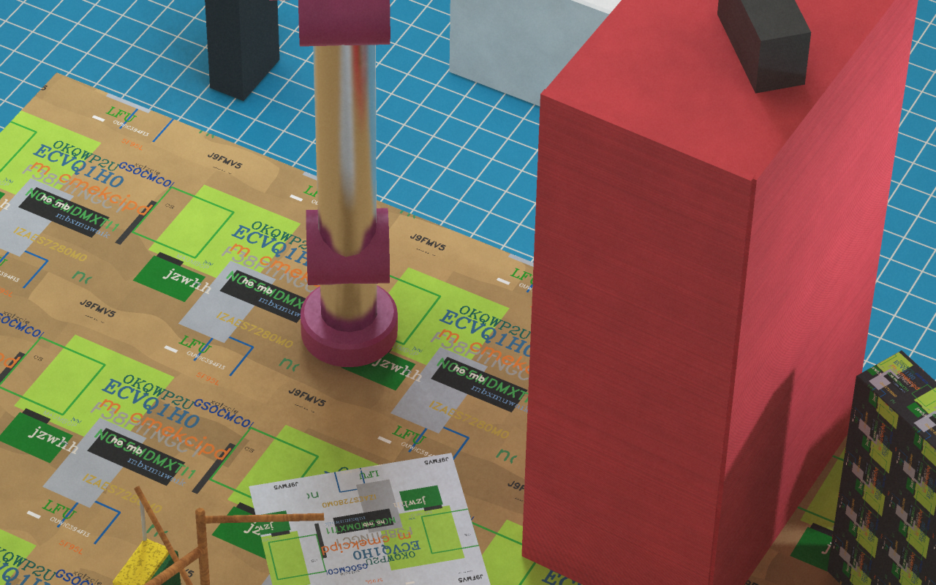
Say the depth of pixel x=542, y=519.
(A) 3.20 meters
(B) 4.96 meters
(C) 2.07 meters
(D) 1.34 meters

A

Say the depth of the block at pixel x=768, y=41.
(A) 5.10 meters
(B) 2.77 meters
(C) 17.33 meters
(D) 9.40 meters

B

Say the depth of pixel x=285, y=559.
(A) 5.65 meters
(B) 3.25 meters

B

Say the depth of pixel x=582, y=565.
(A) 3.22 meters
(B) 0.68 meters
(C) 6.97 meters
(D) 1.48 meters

A

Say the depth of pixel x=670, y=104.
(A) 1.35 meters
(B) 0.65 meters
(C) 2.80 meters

C

